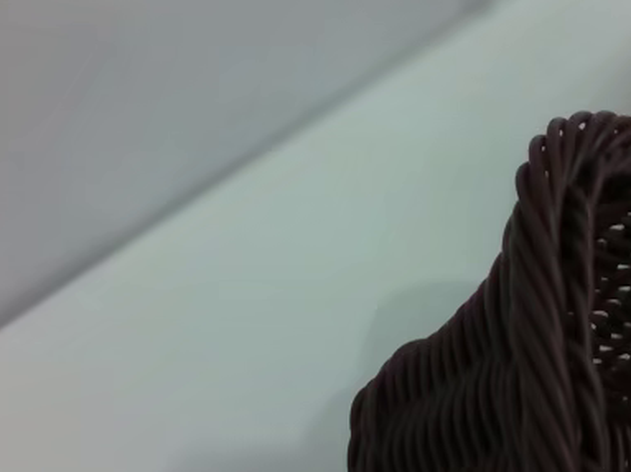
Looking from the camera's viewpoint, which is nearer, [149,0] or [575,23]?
[149,0]

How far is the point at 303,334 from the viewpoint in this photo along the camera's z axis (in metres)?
0.476

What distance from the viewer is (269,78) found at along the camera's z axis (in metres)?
0.478

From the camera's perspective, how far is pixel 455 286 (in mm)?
468

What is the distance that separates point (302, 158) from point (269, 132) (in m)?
0.027

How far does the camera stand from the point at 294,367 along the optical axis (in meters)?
0.468

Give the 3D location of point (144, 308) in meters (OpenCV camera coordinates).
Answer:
(-0.085, 0.036, 0.499)

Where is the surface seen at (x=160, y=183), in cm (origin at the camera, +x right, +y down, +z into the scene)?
(-7.6, -2.6, 49.4)

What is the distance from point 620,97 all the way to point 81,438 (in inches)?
12.34

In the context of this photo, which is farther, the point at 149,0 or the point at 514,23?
the point at 514,23

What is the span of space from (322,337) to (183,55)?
0.477ft

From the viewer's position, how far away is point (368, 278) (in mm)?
484

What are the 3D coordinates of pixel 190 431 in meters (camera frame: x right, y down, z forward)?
(-0.057, 0.090, 0.462)

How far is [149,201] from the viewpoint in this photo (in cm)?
50.0

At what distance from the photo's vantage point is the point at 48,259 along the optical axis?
1.607ft

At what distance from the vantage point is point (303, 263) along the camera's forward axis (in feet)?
1.635

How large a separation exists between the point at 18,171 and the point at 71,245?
62mm

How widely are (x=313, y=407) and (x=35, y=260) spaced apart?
0.502 ft

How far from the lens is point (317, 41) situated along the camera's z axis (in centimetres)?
47.6

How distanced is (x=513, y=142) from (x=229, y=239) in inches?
6.00
